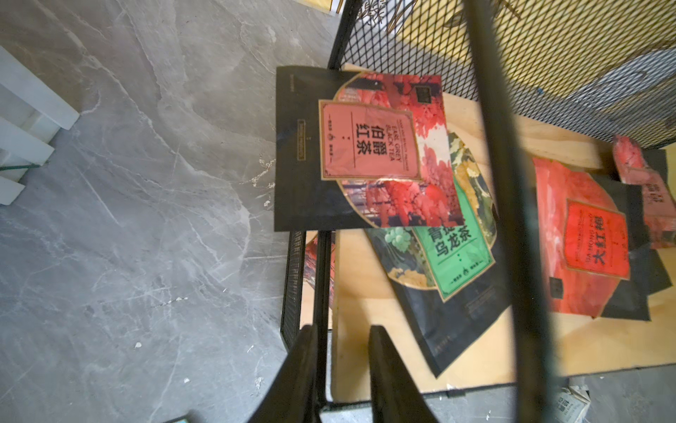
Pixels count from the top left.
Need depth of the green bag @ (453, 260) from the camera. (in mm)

Its depth is about 109 mm.

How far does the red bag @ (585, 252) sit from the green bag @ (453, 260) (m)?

Best guess: 0.085 m.

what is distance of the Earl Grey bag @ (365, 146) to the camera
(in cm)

Roughly 10.6 cm from the viewpoint.

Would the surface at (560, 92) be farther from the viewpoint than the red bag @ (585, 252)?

yes

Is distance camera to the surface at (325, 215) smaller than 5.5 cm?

no

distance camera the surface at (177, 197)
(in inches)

It's about 9.4 in away.

